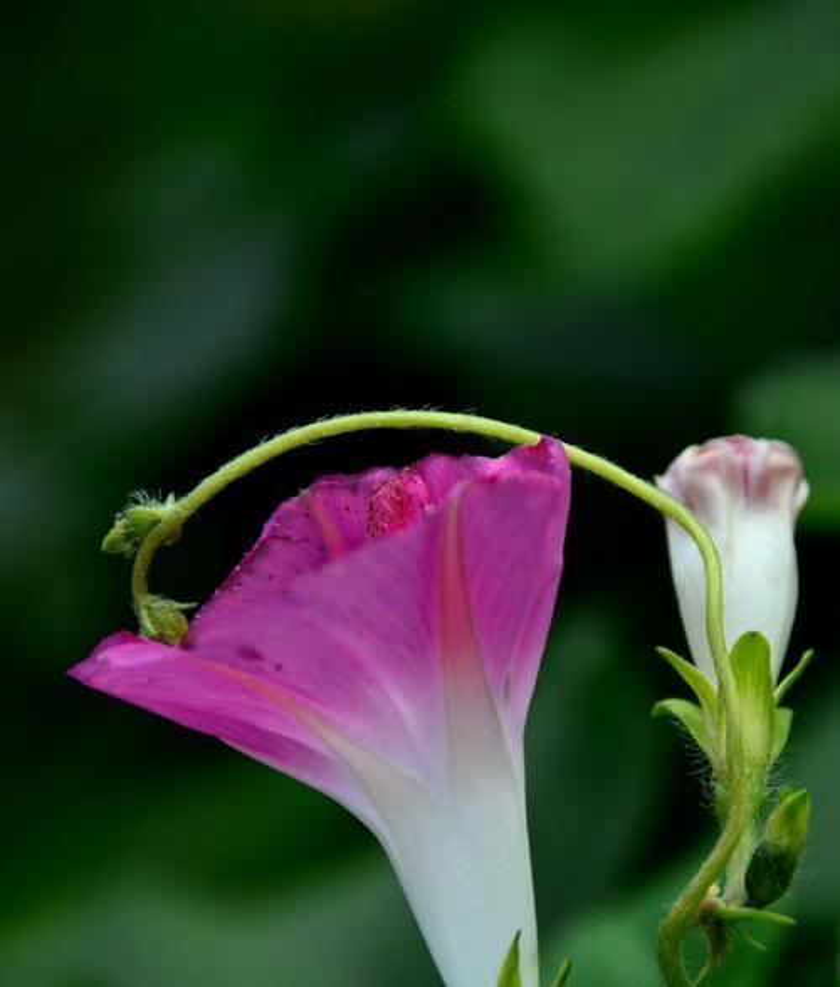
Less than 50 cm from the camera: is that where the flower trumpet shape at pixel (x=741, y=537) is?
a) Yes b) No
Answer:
a) Yes
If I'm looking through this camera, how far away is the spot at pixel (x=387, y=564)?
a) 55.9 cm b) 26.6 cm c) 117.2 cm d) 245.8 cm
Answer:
b) 26.6 cm
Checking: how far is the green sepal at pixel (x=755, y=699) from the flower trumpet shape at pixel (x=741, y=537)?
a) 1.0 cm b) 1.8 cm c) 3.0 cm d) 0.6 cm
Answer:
c) 3.0 cm
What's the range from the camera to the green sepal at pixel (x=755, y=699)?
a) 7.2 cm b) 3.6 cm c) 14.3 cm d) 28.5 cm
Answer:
d) 28.5 cm
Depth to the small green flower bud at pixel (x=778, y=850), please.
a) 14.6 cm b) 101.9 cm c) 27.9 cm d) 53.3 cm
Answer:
c) 27.9 cm
